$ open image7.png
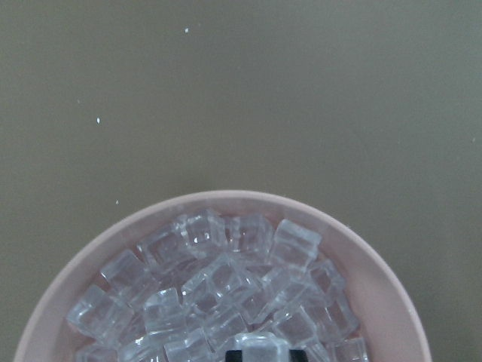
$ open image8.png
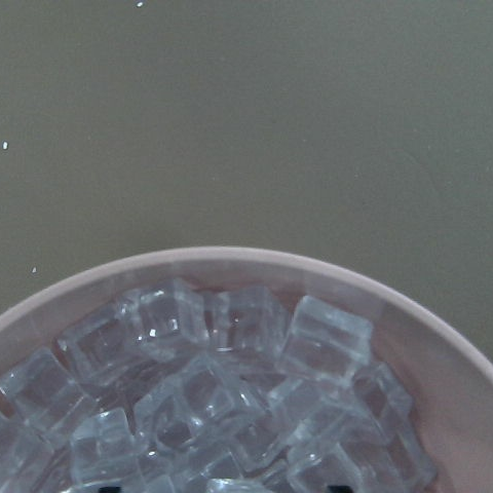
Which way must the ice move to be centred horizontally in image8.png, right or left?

right

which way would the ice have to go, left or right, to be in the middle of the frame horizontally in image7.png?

right

